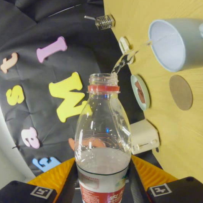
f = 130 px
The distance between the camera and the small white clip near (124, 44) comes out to 523mm.
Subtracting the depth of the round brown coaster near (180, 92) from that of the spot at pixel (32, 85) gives 733mm.
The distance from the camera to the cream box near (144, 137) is 532mm.
